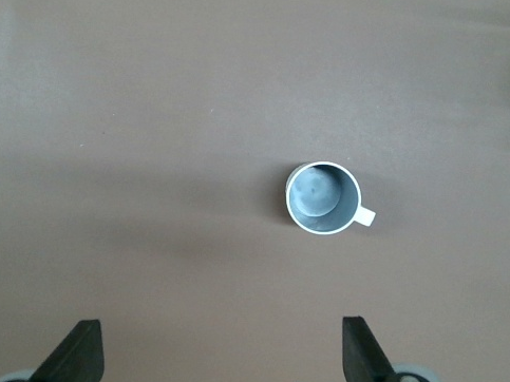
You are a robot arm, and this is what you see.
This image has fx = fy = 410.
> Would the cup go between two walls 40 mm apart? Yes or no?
No
